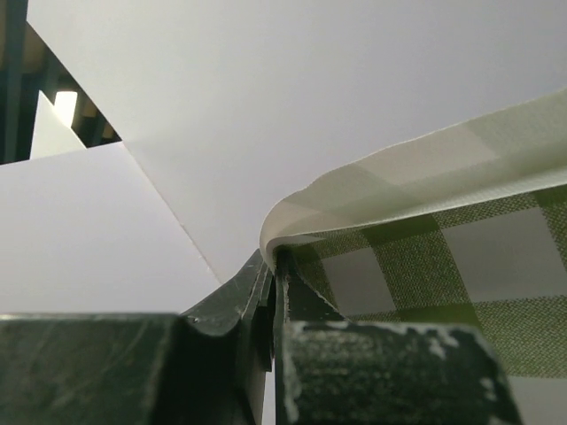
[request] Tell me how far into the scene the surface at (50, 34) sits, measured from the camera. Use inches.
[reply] 21.9 inches.
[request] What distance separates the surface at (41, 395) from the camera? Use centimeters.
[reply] 3.0 centimeters.
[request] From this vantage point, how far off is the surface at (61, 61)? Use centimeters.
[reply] 56.8 centimeters.
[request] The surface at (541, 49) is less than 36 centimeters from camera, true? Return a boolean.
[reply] True
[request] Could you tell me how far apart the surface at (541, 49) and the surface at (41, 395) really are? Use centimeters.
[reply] 27.4 centimeters.
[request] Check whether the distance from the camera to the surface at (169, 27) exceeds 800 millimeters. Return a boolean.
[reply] False
